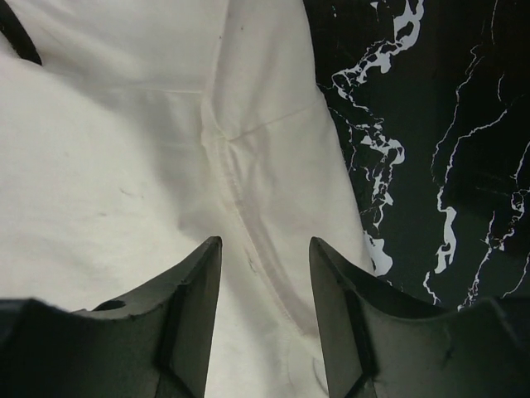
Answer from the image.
What depth does the camera see the large cream cloth t-shirt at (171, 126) at, in inches? Answer: 7.6 inches
teleop check: sideways distance from claw to the large cream cloth t-shirt, in inches? Answer: Left: 2.2 inches
